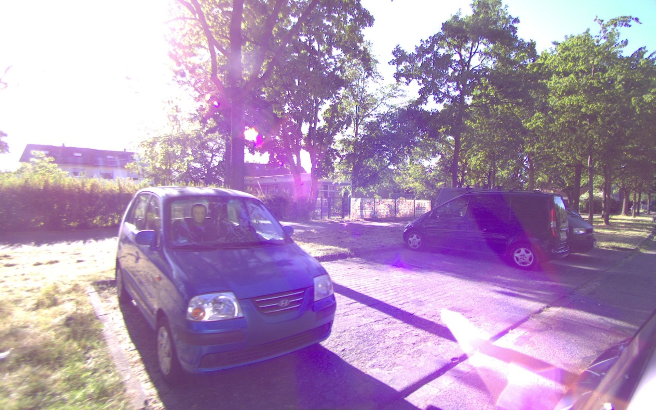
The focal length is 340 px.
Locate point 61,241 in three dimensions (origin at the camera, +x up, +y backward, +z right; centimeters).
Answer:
(-112, -987, -762)

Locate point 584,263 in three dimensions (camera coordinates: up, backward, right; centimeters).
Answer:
(-152, -853, 656)

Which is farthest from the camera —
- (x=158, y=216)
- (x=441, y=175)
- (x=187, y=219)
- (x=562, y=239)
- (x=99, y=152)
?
(x=99, y=152)

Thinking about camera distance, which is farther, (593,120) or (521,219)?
(593,120)

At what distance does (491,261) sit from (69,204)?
46.9 ft

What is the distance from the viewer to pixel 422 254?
910 centimetres

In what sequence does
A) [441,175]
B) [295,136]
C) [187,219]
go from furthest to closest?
[441,175], [295,136], [187,219]

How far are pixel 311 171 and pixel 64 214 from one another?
42.6ft

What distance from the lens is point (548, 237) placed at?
7.59 meters

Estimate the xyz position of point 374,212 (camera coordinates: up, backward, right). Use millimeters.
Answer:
(-835, -25086, 3752)

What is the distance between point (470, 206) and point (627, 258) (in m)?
5.07

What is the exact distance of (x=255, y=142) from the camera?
22.4 metres

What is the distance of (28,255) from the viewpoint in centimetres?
744

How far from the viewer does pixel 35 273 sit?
536cm

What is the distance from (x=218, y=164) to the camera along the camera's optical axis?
1362 inches

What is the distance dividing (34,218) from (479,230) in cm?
1482

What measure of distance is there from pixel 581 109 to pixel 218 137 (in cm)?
3077

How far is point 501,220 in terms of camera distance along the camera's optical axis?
8.30 metres

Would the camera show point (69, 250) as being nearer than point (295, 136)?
Yes

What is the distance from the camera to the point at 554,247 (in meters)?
7.56

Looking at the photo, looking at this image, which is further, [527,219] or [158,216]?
[527,219]

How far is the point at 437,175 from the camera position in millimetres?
30604

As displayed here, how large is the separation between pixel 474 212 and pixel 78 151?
225ft
